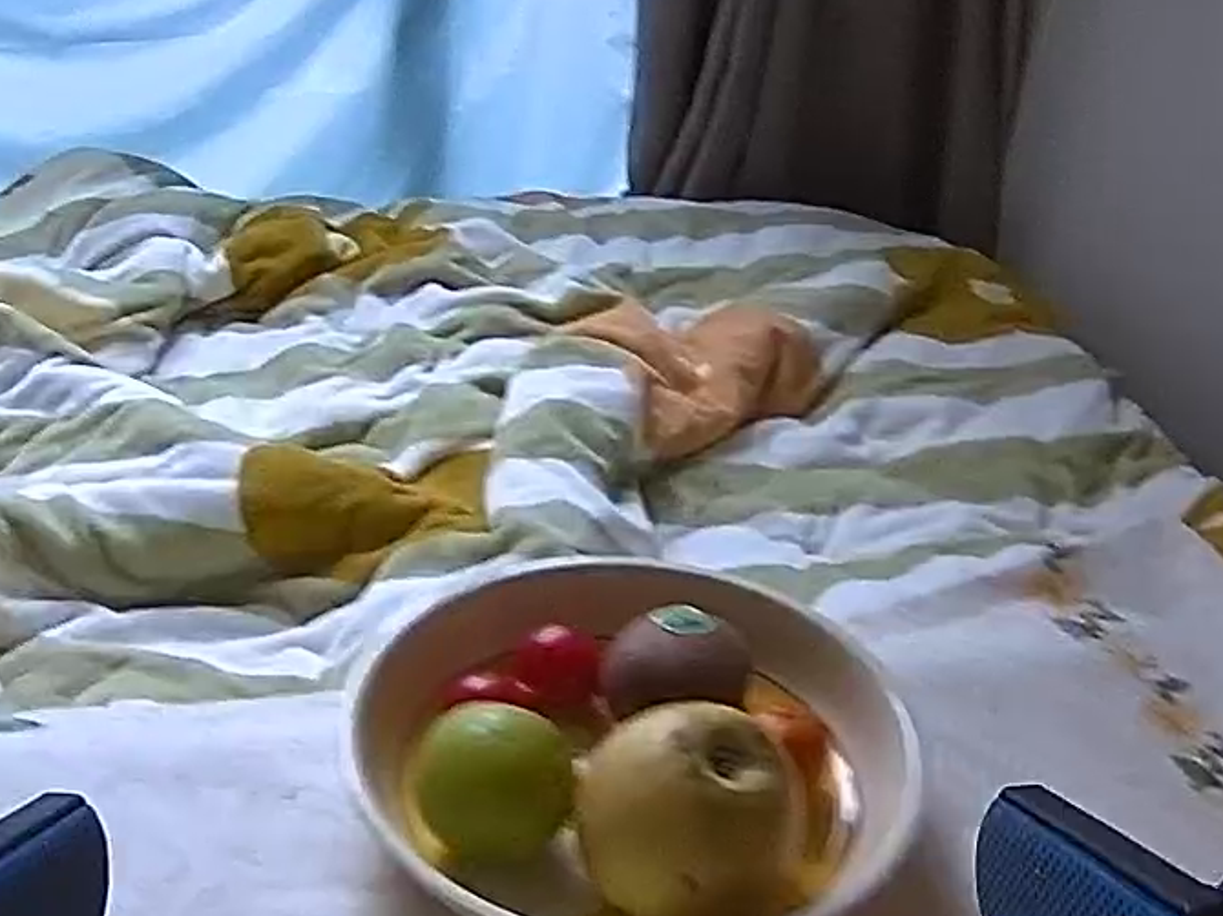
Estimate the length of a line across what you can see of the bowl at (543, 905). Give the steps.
Actual size ~ 18.6 cm
Edges: (353, 765), (920, 765)
Size in pixels = 920 - 353 = 567 px
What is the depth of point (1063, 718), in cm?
50.1
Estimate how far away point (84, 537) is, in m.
0.821
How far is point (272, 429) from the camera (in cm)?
100.8
